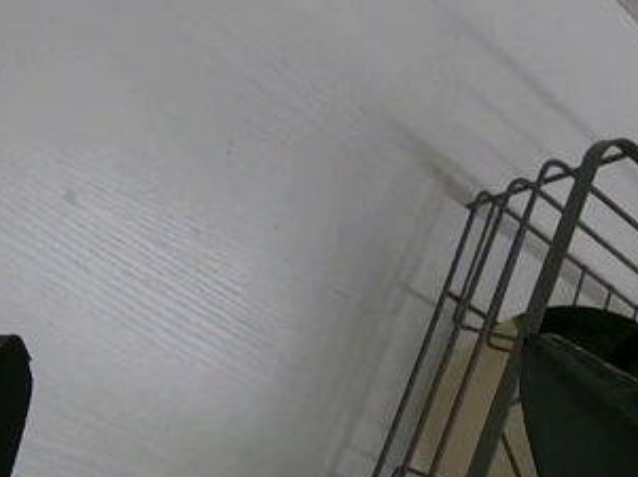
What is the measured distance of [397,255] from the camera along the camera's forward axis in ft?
1.509

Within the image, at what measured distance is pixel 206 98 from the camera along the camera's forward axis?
0.393 metres

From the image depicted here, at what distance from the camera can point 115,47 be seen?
1.207 feet

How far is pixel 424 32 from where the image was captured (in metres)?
0.471

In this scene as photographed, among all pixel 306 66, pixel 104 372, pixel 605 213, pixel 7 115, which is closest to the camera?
pixel 7 115

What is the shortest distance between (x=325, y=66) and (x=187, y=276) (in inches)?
5.20

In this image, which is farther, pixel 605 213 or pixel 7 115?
pixel 605 213

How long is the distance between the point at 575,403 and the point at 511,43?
1.382ft

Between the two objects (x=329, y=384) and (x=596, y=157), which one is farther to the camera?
(x=329, y=384)

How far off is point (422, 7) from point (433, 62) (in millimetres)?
31

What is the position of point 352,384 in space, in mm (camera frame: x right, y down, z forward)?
(18, 78, 442)

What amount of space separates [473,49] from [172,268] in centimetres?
22.9

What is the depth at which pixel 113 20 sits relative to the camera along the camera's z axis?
0.367 metres

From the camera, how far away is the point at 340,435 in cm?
43.7

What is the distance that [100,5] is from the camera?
1.195 feet

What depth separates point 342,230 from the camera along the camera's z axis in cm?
43.8

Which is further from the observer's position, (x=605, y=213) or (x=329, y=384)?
(x=605, y=213)

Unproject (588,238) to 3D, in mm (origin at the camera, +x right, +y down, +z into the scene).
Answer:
(178, 0, 552)

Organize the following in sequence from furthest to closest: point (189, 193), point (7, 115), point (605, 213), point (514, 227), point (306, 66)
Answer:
point (605, 213)
point (514, 227)
point (306, 66)
point (189, 193)
point (7, 115)

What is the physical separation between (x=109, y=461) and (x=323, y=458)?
0.117 m

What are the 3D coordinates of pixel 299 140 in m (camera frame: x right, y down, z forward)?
(-0.010, -0.049, 0.423)

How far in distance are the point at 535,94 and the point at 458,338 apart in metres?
0.164

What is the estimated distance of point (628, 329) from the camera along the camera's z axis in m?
0.423
